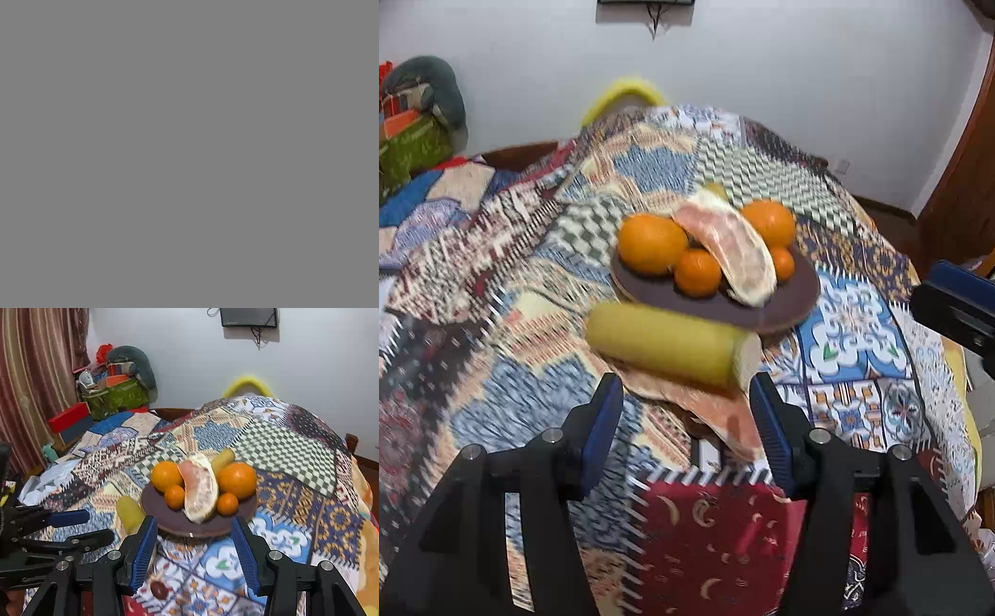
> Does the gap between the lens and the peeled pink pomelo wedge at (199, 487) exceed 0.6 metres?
No
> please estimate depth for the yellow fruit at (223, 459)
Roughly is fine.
Roughly 0.34 metres
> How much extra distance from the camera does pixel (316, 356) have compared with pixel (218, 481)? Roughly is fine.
Roughly 0.59 metres
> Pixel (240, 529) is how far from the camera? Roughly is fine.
Roughly 0.10 metres
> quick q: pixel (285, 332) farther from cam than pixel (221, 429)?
Yes
